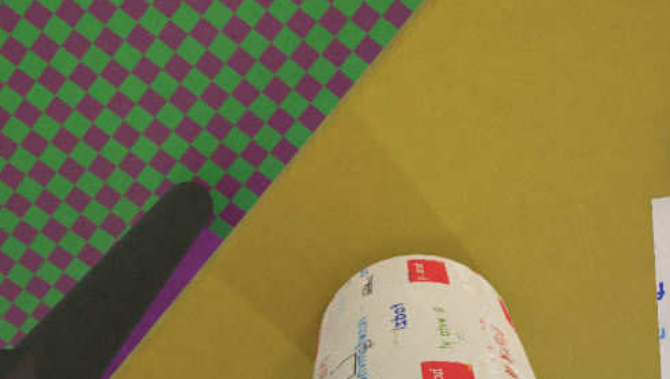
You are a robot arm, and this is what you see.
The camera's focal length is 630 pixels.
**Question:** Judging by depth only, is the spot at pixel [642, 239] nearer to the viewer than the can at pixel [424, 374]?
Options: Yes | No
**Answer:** No

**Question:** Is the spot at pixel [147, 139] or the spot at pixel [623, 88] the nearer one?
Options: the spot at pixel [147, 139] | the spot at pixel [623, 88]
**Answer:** the spot at pixel [623, 88]

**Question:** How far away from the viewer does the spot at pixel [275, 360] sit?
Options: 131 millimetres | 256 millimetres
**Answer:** 256 millimetres

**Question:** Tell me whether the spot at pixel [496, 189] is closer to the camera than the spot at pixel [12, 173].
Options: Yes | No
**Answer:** Yes

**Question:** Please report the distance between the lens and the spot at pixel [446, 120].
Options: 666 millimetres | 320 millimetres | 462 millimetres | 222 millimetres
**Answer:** 222 millimetres

